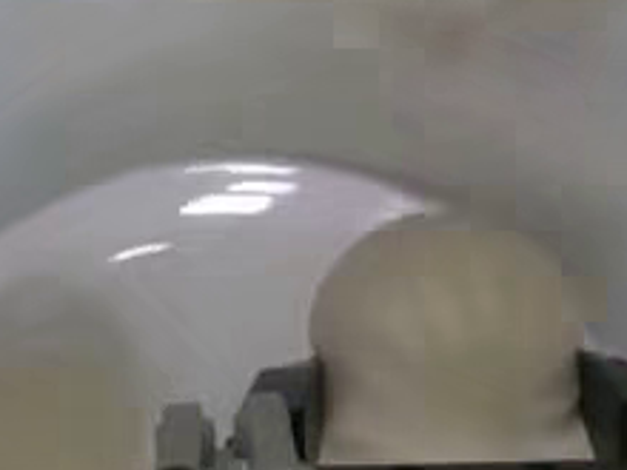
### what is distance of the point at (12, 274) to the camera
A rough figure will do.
36 cm

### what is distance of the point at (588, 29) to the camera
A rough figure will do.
39 cm

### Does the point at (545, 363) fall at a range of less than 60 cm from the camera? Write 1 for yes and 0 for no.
1

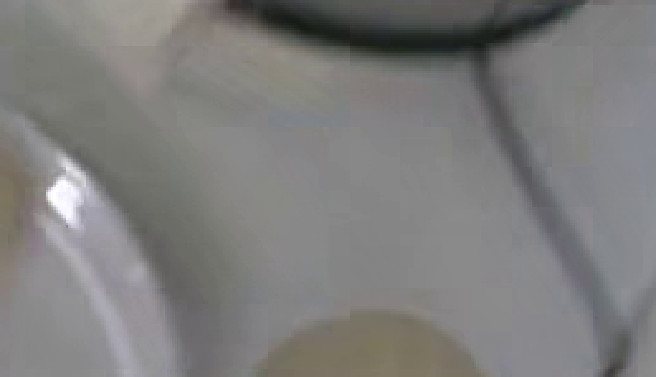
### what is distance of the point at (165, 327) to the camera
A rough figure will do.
41 cm

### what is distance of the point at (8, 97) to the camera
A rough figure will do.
41 cm

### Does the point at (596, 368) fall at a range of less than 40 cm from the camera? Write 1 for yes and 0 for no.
0

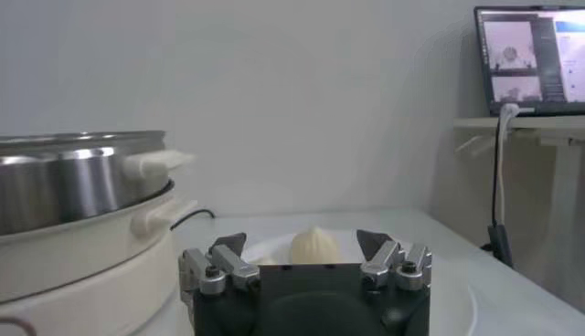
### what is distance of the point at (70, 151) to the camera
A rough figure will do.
27 cm

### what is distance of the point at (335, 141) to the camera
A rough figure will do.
75 cm

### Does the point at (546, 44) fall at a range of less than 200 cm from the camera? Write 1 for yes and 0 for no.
1

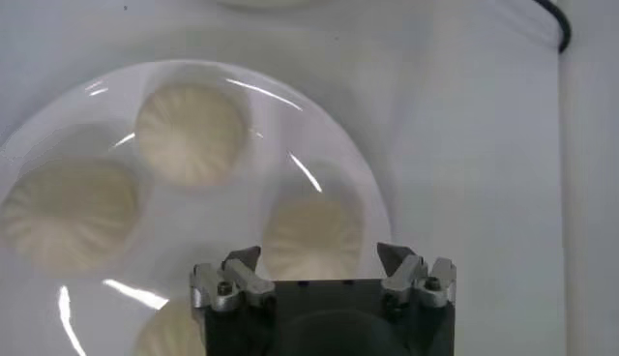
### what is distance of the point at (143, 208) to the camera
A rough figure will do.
26 cm

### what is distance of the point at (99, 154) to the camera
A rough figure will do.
25 cm

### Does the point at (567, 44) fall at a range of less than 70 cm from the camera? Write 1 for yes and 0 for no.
1

